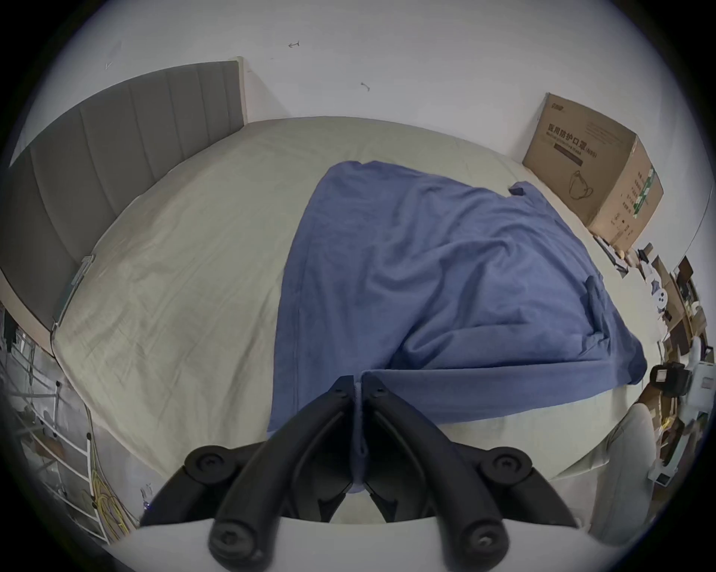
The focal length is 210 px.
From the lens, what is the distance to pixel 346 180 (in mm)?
325

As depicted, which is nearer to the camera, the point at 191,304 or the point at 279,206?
the point at 191,304

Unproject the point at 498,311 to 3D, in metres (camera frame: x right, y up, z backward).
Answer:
(0.135, -0.024, -0.175)

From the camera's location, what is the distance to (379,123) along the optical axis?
28.74 inches

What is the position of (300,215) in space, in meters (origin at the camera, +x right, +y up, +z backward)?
(-0.077, 0.094, -0.264)

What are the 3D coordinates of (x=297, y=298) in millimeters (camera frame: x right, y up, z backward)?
(-54, -10, -185)

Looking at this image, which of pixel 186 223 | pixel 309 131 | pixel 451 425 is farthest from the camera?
pixel 309 131

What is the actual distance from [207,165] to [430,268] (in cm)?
57.4

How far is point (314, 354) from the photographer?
154 mm

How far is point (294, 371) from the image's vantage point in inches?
5.74

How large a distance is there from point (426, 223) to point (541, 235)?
0.245 metres

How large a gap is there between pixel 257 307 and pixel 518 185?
2.056 feet

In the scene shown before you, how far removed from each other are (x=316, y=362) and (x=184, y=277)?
0.184 meters

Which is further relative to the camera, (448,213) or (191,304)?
(448,213)

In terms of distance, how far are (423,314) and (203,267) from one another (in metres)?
0.239

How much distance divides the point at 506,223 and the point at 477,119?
36.11 inches

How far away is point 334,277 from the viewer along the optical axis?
199mm

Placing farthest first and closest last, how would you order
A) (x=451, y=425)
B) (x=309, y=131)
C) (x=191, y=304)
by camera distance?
(x=309, y=131)
(x=191, y=304)
(x=451, y=425)

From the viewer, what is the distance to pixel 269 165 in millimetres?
367

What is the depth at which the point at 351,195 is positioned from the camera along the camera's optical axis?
0.296 metres

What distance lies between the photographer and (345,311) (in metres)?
0.178

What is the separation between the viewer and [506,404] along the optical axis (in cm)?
11.7

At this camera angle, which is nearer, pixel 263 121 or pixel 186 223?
pixel 186 223
